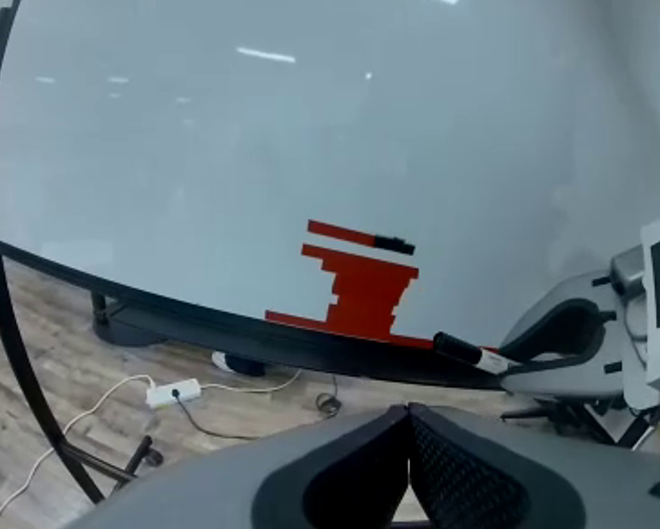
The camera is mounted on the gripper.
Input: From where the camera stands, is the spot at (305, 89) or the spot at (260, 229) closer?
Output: spot at (305, 89)
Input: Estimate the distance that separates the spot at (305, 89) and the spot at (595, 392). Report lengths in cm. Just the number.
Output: 29.5
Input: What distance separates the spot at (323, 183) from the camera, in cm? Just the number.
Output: 21.9
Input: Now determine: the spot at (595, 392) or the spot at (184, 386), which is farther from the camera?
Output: spot at (184, 386)
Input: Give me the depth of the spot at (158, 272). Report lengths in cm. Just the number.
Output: 26.3
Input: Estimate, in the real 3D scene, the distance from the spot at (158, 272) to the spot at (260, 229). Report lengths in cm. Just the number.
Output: 11.9
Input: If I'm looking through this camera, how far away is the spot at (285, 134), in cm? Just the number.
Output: 21.0
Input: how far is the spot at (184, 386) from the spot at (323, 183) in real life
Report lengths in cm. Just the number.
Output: 125.5
